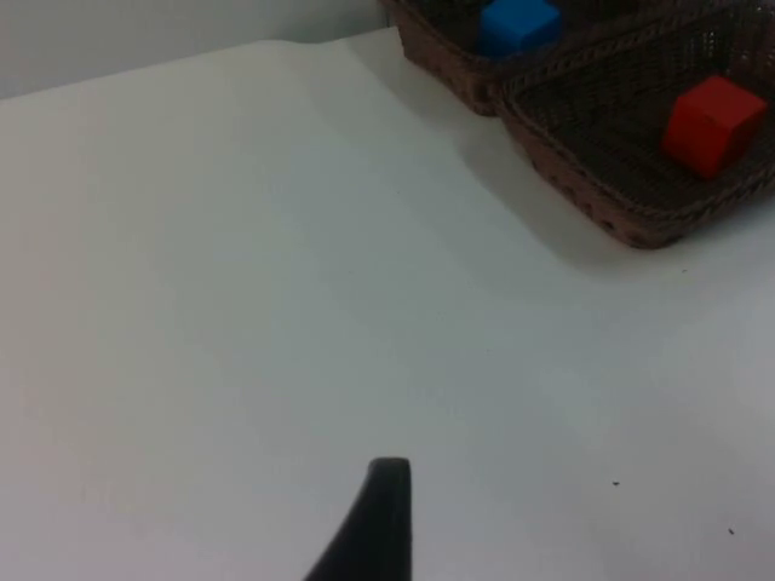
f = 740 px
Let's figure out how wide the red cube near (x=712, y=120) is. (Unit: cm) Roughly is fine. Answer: 6 centimetres
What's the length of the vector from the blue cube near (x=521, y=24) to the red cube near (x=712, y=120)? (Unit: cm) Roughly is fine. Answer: 18 centimetres
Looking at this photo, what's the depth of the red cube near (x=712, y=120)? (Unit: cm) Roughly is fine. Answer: 55 centimetres
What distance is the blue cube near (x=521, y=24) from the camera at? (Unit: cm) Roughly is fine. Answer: 63 centimetres
